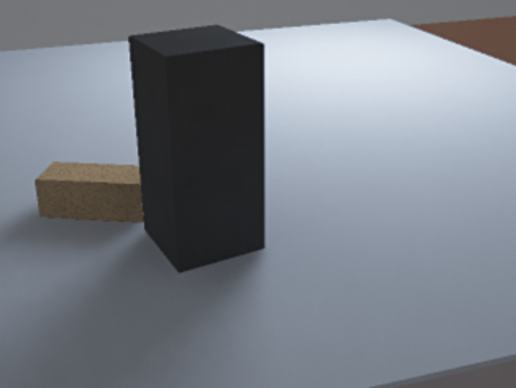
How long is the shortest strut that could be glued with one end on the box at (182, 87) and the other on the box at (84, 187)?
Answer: 11 mm
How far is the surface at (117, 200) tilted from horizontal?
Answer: 90 degrees
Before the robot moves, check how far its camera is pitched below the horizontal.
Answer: 26 degrees
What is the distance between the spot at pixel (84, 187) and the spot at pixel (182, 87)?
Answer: 153 mm
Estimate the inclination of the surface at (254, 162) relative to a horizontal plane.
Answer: 90 degrees
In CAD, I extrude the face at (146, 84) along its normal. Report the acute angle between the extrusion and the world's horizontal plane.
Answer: 0 degrees
